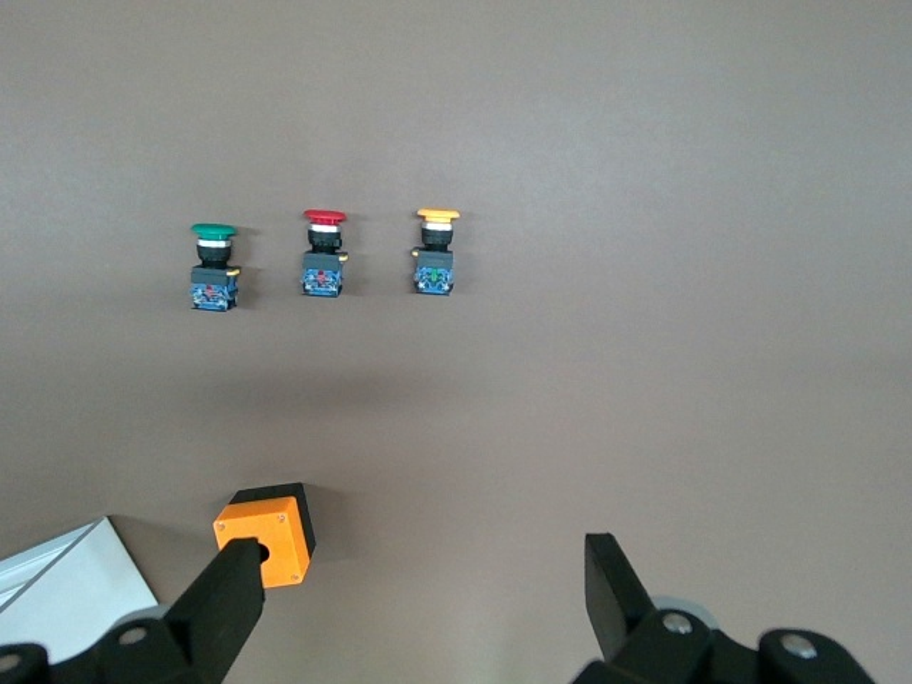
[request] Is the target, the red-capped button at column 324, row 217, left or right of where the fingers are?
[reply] For the red-capped button at column 324, row 217, it's left.
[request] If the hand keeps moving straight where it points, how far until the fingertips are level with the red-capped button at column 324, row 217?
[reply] 34.8 cm ahead.
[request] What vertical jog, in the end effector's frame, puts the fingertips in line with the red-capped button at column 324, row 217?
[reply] It's 13.4 cm up.
